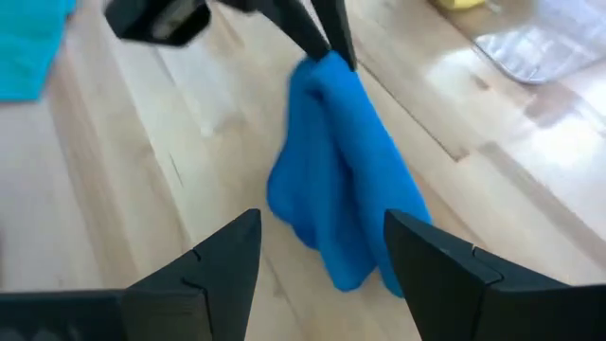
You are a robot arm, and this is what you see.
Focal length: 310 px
fingertip distance (the blue towel near (339,178)): 6 centimeters
